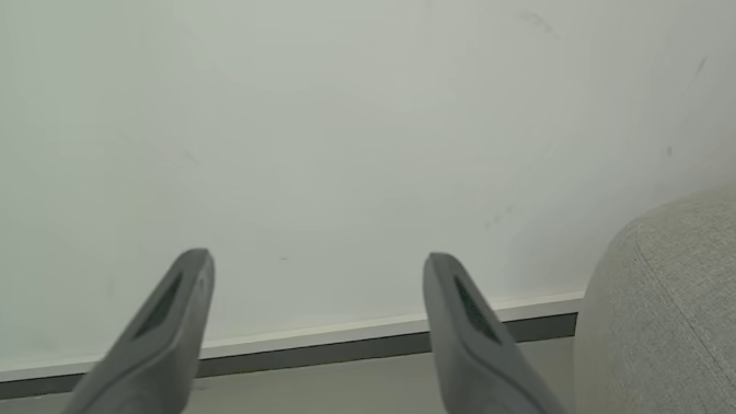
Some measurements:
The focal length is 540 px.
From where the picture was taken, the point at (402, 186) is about 26 inches away.
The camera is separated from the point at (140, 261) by 29 inches.
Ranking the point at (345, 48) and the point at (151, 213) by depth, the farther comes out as the point at (151, 213).
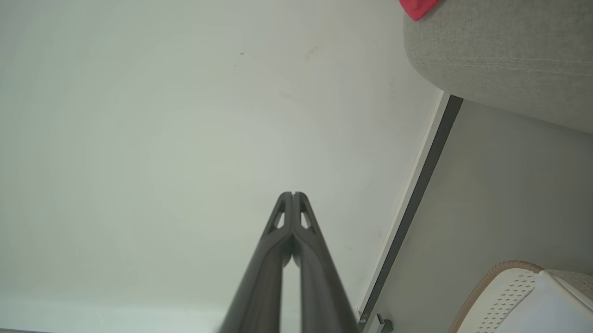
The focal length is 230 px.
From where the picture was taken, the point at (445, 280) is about 25 inches away.
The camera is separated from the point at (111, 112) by 22 inches.
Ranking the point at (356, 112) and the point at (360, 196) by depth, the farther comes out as the point at (360, 196).
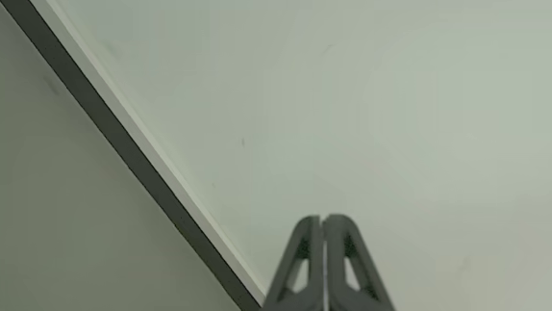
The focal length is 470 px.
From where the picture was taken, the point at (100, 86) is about 27 inches away.
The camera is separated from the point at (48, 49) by 27 inches.
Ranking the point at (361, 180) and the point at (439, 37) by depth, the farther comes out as the point at (361, 180).
